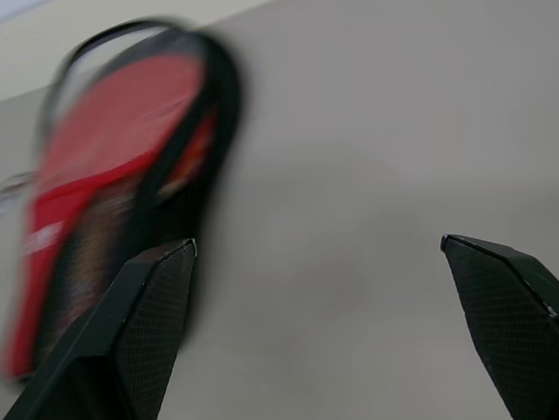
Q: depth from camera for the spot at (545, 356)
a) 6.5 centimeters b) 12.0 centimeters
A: a
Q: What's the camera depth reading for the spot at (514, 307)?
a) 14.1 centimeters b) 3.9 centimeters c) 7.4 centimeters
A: c
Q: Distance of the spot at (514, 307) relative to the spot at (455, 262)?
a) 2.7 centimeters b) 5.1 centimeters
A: a
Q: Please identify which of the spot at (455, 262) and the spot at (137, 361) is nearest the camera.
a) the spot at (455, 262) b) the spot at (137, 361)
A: b
